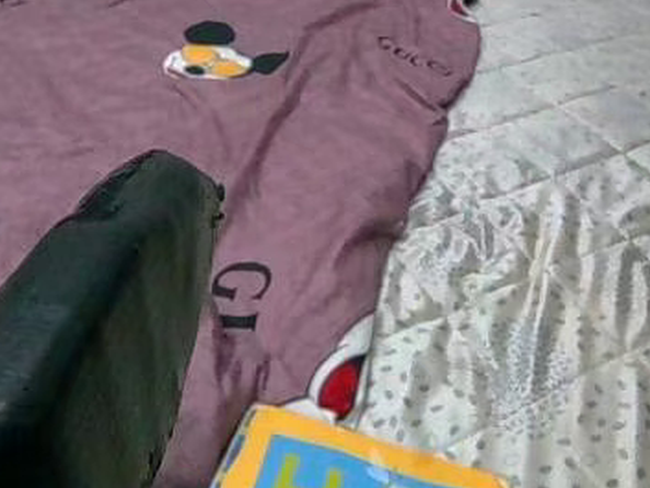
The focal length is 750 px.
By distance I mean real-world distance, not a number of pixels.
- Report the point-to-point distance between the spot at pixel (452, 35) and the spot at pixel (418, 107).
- 16.3 centimeters
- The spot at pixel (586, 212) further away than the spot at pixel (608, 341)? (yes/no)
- yes
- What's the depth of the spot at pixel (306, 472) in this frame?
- 44.8 centimeters
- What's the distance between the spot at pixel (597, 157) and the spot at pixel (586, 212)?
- 8.8 centimeters
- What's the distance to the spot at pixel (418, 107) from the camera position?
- 72.7 centimeters
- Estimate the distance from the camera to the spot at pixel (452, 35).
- 83.9 centimeters
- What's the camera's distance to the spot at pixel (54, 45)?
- 80.6 centimeters
